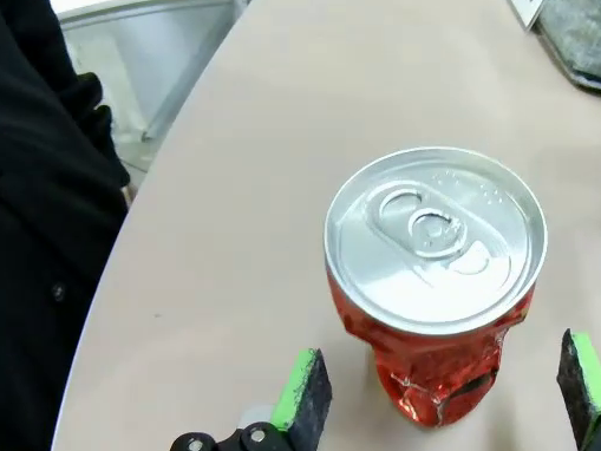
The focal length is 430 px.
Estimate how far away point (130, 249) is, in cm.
23.4
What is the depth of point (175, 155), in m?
0.282
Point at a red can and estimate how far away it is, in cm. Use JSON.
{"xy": [433, 241], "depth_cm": 9.3}
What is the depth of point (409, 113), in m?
0.308
